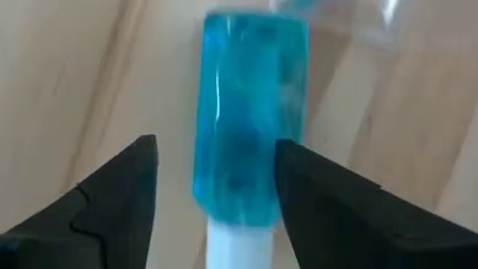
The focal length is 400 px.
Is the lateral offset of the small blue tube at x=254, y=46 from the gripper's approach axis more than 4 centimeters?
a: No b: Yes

a

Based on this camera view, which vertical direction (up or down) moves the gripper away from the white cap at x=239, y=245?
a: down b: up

b

